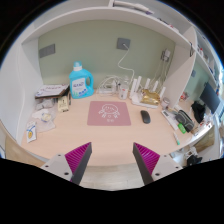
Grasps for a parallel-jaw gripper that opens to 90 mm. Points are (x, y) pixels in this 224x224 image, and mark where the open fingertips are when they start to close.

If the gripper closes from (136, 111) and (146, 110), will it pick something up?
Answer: No

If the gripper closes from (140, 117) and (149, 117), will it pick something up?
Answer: Yes

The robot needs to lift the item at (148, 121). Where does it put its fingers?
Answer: [[139, 116], [151, 122]]

